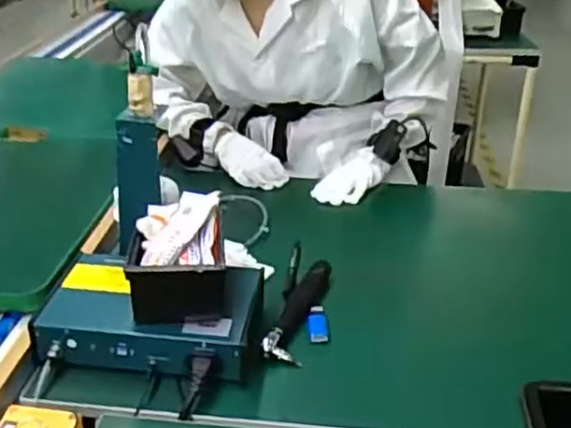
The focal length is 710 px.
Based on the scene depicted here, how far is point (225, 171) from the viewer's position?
4.042ft

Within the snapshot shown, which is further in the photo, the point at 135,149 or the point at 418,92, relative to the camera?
the point at 418,92

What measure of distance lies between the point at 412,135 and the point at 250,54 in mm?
313

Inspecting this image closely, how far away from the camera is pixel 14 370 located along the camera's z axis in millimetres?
726

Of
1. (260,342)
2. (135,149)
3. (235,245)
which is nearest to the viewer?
(260,342)

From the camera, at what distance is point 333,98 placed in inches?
47.47

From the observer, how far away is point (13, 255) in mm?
2030

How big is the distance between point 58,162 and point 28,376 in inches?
51.59

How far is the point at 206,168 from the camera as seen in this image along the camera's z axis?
128.3cm

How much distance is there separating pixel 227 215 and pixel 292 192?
181 millimetres

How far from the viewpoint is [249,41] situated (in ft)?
3.859

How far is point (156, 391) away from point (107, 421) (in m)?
0.067

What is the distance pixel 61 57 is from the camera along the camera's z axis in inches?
72.43

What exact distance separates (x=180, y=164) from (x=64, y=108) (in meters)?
0.775

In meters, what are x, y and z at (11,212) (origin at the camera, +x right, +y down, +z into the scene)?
(-0.771, -0.004, 1.986)

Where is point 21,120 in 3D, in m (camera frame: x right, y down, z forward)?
(-0.699, -0.249, 1.873)

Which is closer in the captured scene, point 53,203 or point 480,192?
point 480,192

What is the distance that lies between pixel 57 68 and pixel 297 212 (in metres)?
0.991

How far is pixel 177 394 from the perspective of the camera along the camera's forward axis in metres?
0.754

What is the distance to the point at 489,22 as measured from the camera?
2048 mm

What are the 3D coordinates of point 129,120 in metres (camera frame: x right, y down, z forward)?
(-0.195, -0.117, 0.882)

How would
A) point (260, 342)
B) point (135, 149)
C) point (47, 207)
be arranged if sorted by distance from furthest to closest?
point (47, 207) > point (135, 149) > point (260, 342)

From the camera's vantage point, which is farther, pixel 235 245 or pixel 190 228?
pixel 235 245
